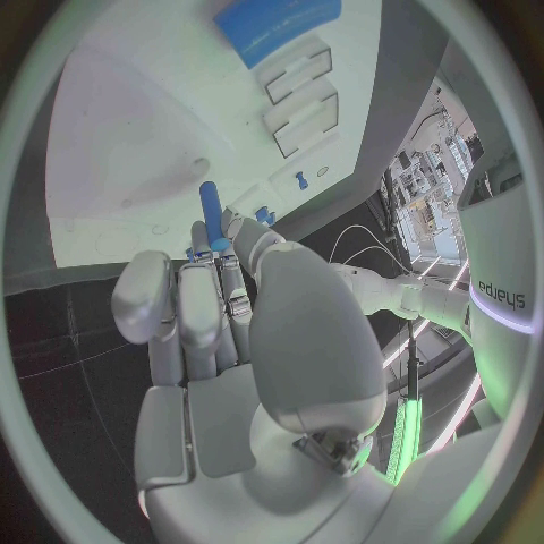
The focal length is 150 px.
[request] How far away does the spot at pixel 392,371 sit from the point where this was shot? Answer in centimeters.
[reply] 221.9 centimeters.
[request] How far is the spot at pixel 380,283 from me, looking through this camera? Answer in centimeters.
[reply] 34.9 centimeters.
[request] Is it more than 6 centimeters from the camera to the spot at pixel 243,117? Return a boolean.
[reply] True
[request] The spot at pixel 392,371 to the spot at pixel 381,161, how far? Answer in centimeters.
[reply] 350.7 centimeters.
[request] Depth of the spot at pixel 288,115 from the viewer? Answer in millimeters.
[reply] 102 millimeters.
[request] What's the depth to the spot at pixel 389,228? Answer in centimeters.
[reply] 59.5 centimeters.
